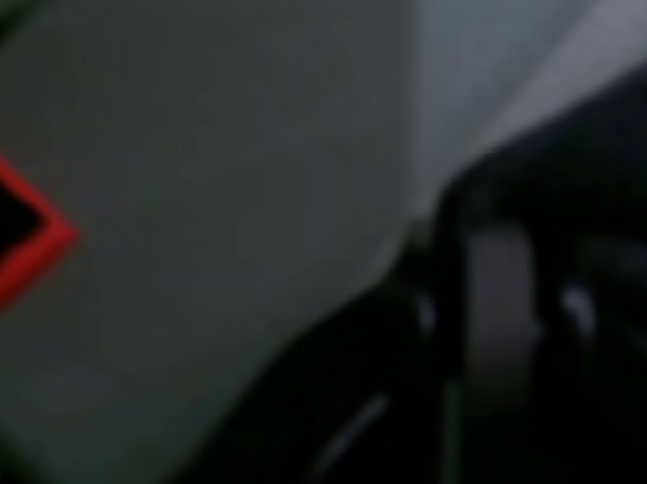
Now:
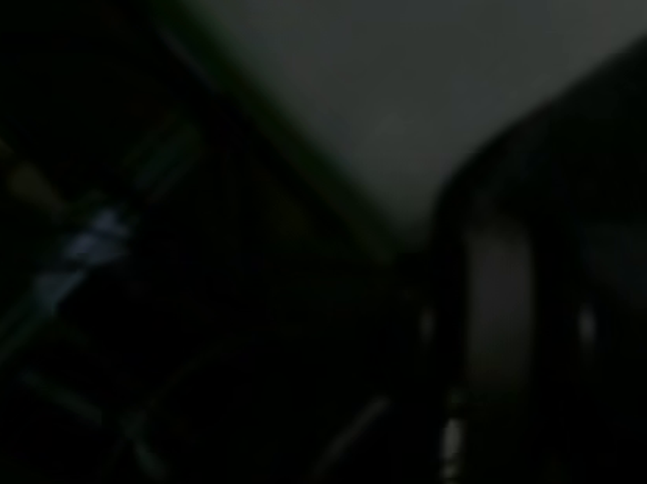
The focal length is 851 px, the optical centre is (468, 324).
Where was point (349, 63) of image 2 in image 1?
[110, 439]
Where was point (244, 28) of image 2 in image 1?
[11, 418]
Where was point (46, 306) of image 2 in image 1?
out of view
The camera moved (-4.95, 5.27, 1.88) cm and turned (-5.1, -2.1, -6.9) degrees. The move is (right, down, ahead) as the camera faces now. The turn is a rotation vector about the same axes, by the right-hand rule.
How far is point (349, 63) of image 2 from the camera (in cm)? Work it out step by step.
In image 1: (110, 439)
Lens distortion: small
Corrected for the turn = (110, 439) rotated by (5.1, 2.1, 6.9) degrees = (142, 321)
Disparity in y = 321 - 63 = 258 px
Pixels from centre = 321 - 324 = -3 px
Depth = (focal length * move down - pixels from centre * move ahead) / disparity = (851 * 5.27 - (-3) * 1.88) / 258 = (4484.77 - (-5.64)) / 258 = 4490.41 / 258 = 17.4 cm
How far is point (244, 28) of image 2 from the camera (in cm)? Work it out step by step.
In image 1: (11, 418)
Lens distortion: small
Corrected for the turn = (11, 418) rotated by (5.1, 2.1, 6.9) degrees = (48, 289)
Disparity in y = 289 - 28 = 261 px
Pixels from centre = 289 - 324 = -35 px
Depth = (focal length * move down - pixels from centre * move ahead) / disparity = (851 * 5.27 - (-35) * 1.88) / 261 = (4484.77 - (-65.8)) / 261 = 4550.57 / 261 = 17.4 cm
